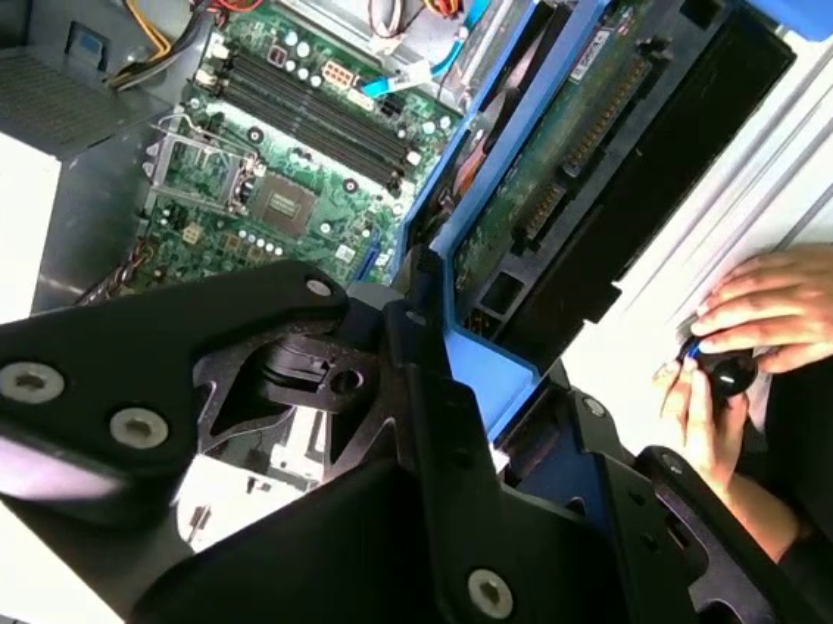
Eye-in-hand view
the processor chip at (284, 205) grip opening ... 4cm
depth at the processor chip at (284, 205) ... 43cm
